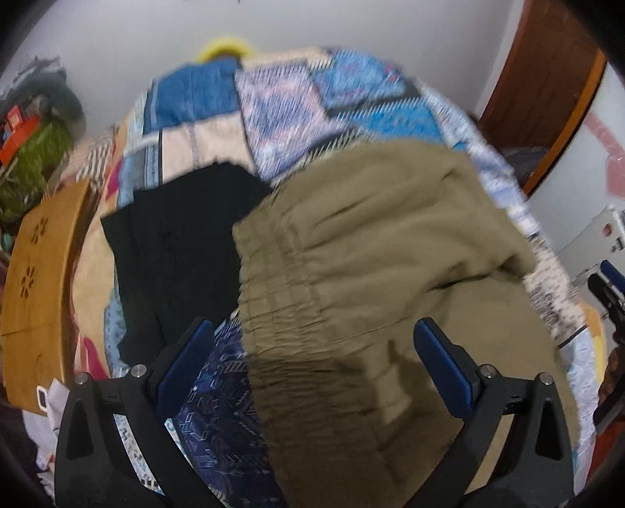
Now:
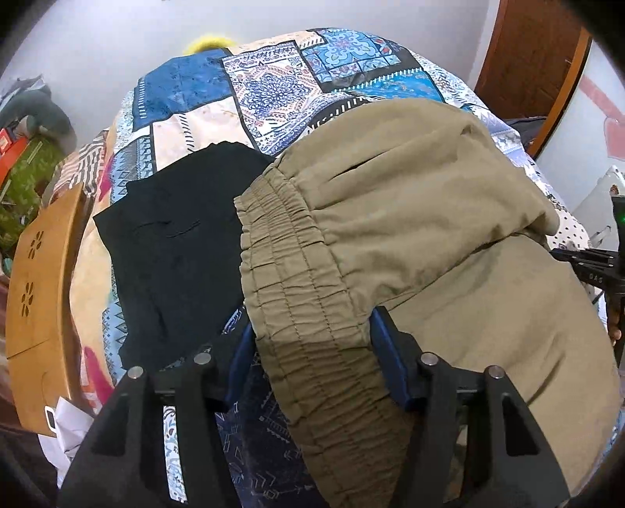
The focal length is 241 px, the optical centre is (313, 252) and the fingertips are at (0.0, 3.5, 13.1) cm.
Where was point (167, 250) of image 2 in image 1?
[169, 260]
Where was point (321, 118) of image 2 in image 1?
[319, 145]
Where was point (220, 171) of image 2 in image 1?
[221, 191]
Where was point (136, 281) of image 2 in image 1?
[138, 285]
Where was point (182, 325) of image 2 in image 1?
[177, 329]
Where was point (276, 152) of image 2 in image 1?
[275, 174]
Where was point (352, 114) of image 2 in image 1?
[344, 156]
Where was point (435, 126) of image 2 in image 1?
[417, 173]
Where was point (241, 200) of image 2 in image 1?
[239, 230]
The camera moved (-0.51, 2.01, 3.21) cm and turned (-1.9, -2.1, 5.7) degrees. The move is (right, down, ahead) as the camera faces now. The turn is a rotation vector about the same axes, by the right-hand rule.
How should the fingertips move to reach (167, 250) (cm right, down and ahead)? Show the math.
Match in image 1: (169, 260)
Lens distortion: too large to triangulate
Depth by eye ≈ 22.9 cm
Right of the camera ≈ -15.9 cm
Down from the camera ≈ -0.2 cm
Offset = (right, down, depth) - fingertips = (-15.9, -0.2, 22.9) - (0.0, 3.5, 13.1) = (-15.9, -3.7, 9.8) cm
Between the fingers? no
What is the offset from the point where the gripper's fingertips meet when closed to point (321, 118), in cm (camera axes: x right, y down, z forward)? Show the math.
Match in image 1: (319, 145)
Lens distortion: too large to triangulate
Depth by eye ≈ 28.5 cm
Right of the camera ≈ 1.0 cm
Down from the camera ≈ -17.8 cm
Offset = (right, down, depth) - fingertips = (1.0, -17.8, 28.5) - (0.0, 3.5, 13.1) = (1.0, -21.3, 15.4) cm
Between the fingers? no
